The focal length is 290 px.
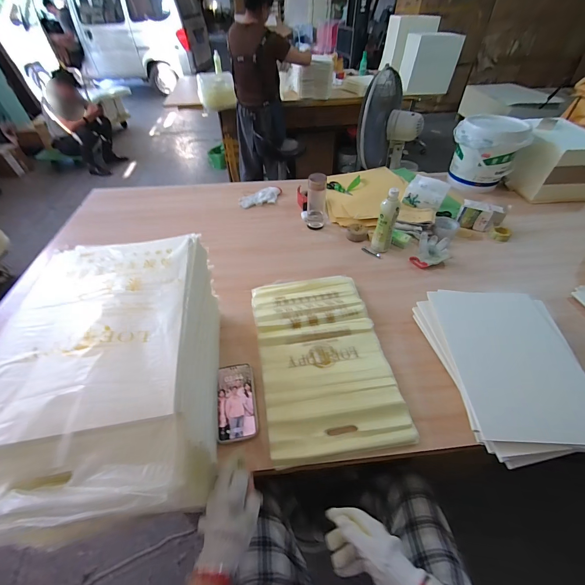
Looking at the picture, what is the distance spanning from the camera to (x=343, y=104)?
7.907 ft

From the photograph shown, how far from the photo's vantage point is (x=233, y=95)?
2.031m

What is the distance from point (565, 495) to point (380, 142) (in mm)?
1691

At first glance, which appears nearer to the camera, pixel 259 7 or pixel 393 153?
pixel 393 153

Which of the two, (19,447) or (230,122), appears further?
(230,122)

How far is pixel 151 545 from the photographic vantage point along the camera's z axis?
3.443 ft

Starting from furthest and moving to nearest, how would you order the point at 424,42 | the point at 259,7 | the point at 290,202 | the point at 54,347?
the point at 424,42, the point at 259,7, the point at 290,202, the point at 54,347

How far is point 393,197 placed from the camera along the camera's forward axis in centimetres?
83.6

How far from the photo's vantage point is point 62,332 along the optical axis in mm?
424

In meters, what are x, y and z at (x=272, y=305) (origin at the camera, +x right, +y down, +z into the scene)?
(-0.054, 0.035, 0.784)

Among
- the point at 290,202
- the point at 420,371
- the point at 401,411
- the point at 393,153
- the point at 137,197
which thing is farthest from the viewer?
the point at 393,153

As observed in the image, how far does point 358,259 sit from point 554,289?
59.3cm

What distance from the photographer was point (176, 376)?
0.385 m

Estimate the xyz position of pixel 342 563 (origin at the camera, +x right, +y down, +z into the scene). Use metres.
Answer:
(0.076, 0.415, 0.437)

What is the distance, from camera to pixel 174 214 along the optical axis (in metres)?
1.087

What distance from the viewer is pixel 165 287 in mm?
494

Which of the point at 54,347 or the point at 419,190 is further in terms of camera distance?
the point at 419,190

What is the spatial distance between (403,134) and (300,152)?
2.540 ft

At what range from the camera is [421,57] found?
2.068 meters

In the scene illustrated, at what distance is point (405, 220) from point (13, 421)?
1.128 meters

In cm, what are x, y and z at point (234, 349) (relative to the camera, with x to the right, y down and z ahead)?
(-14.4, 14.3, 71.5)

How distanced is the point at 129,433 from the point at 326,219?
93.9 centimetres

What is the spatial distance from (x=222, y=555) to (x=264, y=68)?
217.9 centimetres
